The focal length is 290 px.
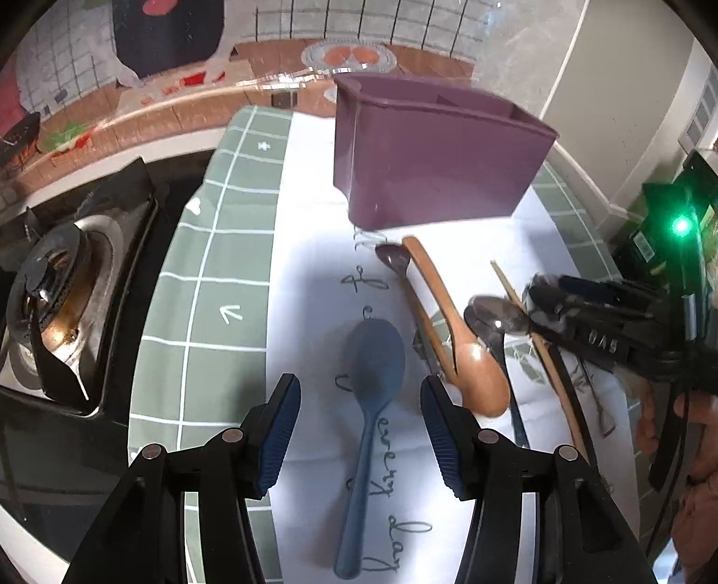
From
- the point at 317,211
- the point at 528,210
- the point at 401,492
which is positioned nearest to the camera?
the point at 401,492

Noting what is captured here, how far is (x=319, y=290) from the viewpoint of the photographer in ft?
0.619

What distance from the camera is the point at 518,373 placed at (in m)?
0.172

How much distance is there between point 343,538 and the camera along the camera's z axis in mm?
107

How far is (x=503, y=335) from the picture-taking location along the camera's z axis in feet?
0.612

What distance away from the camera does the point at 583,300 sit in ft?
0.490

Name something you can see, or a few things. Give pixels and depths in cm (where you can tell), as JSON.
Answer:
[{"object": "green gridded mat", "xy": [209, 270], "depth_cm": 17.6}, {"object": "wooden spoon", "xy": [455, 335], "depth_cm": 17.8}, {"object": "blue spoon", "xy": [369, 400], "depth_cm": 15.2}, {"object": "gas stove", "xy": [60, 288]}, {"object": "white mat", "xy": [311, 251], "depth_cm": 20.5}, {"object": "purple utensil holder", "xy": [432, 163], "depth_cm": 18.2}]

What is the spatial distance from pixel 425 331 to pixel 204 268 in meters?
0.155

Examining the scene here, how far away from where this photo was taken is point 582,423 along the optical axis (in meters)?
0.147

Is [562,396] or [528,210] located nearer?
[562,396]

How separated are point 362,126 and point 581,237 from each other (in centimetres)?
28.1

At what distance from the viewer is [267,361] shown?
157 millimetres

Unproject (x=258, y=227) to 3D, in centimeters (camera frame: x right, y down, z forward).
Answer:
(-7.7, -5.0, 20.8)

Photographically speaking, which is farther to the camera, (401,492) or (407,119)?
(407,119)

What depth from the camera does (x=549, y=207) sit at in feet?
0.924

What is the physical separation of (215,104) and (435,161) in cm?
29.7

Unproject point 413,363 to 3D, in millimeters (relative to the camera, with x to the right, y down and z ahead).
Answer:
(33, 44, 169)

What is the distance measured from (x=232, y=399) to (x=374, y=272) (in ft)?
0.412
